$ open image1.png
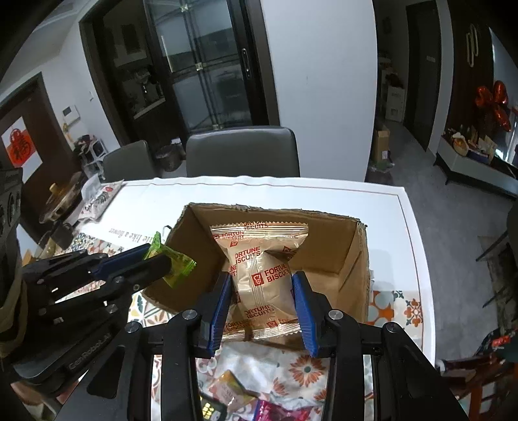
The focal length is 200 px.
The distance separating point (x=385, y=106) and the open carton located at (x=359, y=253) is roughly 132.2 in.
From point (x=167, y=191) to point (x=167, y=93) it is 45.5 in.
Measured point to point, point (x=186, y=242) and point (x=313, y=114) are 43.6 in apart.
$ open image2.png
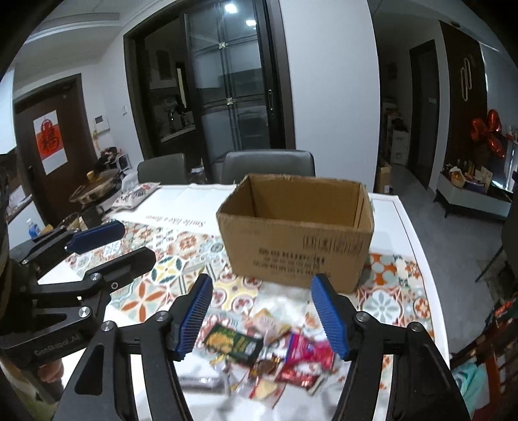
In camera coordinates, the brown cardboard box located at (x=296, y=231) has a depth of 10.4 in.
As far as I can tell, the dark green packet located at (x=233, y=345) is 9.9 in from the camera.
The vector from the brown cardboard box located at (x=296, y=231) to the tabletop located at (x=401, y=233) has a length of 13.8 in.
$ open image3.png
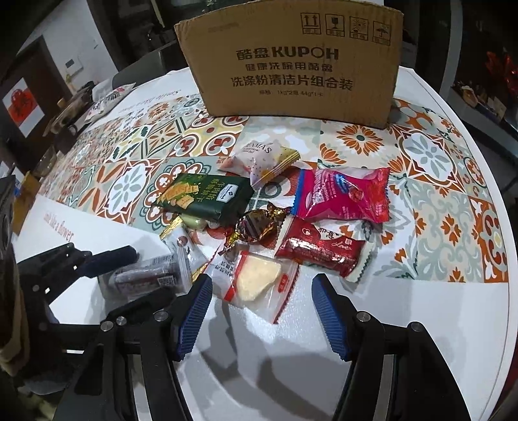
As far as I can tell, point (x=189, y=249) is 5.8 in from the camera.
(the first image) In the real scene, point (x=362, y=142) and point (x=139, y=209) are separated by 49.3 in, point to point.
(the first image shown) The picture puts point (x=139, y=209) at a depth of 21.6 in.
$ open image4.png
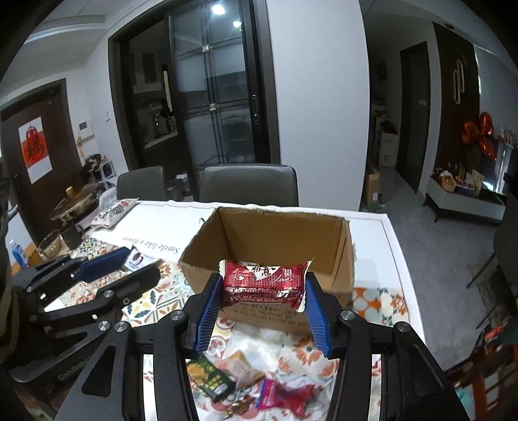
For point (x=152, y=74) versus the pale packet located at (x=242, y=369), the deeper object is point (x=152, y=74).
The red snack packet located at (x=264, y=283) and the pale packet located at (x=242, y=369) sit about 8.8 in from each other.
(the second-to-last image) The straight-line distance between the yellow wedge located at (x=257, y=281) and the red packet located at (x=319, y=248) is 1.7 in.
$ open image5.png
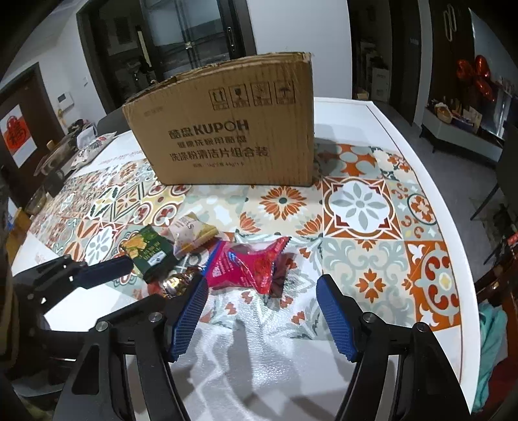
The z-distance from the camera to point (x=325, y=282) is 4.0 in.
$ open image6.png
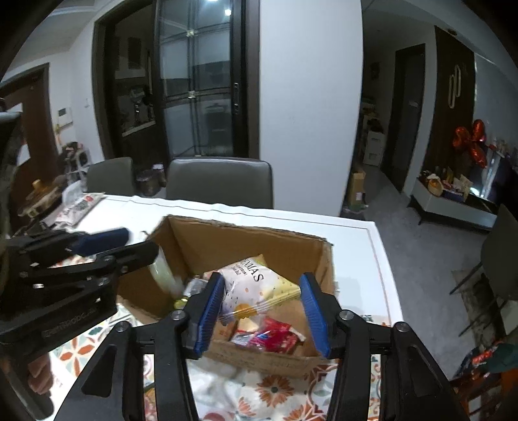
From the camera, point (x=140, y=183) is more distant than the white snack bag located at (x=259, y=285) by 72.6 in.
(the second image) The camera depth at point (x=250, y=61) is 43.9 in.
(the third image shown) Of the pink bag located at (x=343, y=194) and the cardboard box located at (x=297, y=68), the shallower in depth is the pink bag.
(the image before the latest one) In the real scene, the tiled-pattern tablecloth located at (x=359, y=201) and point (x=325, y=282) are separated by 5.8 in, point to point.
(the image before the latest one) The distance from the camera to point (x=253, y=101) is 6.3 in.
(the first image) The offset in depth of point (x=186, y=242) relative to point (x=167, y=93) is -35.5 in.
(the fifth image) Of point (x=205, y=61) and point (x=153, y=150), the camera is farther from point (x=205, y=61).
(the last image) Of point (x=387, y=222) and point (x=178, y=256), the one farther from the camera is point (x=387, y=222).
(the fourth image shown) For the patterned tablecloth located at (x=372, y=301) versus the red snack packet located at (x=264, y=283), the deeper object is the patterned tablecloth.
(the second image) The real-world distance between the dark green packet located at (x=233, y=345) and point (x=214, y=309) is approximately 3.5 in.
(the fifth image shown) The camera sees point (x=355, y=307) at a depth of 3.2 in.
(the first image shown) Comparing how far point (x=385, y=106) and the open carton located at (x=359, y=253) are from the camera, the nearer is the open carton located at (x=359, y=253).
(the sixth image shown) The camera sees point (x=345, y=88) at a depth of 34.4 in.
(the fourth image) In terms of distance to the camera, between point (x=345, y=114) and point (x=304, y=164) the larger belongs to point (x=304, y=164).
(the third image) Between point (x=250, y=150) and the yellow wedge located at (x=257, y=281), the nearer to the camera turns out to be the yellow wedge located at (x=257, y=281).
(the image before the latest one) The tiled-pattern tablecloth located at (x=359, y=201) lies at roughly 8.4 in from the camera.
